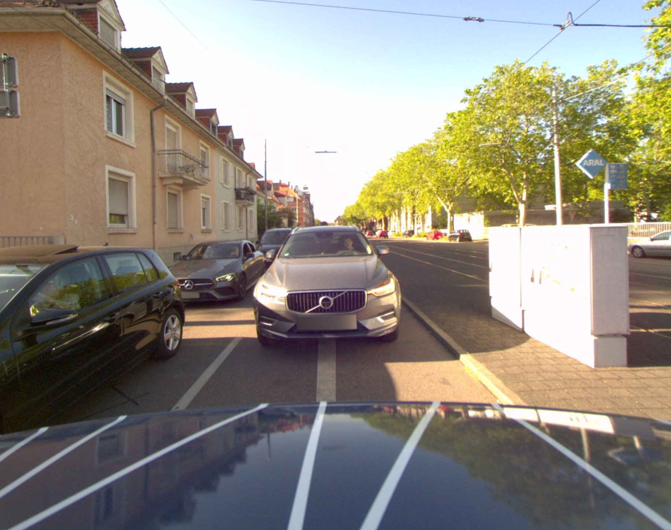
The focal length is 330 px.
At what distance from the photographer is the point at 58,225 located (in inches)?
352

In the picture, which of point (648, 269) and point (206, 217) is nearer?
point (648, 269)

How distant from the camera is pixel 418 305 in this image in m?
7.04

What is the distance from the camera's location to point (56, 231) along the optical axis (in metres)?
8.95

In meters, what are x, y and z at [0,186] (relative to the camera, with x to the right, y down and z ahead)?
(-9.20, -2.15, 8.72)

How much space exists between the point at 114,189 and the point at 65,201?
255 centimetres

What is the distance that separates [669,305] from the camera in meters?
6.52

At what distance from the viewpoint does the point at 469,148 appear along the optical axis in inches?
1043

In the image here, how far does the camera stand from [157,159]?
13.8 m

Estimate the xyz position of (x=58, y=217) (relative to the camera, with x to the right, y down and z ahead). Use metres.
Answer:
(-7.62, -1.31, 8.85)

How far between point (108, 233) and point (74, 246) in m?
1.40

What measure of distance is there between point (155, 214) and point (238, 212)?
13194mm

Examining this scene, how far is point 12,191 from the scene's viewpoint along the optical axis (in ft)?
28.7

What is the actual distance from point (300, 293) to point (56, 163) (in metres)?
9.15

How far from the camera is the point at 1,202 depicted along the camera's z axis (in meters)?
8.78

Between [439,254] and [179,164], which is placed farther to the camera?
[439,254]

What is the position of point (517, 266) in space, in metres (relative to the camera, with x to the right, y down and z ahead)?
(2.41, 0.00, 4.54)

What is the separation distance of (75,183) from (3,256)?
2.69 meters

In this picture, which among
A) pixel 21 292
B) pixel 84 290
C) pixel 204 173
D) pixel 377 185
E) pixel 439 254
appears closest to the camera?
pixel 21 292

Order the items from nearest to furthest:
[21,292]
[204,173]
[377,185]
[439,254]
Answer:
[21,292]
[204,173]
[439,254]
[377,185]

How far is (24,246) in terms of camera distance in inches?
345

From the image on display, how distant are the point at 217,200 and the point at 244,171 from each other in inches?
318

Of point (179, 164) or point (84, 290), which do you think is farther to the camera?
point (179, 164)
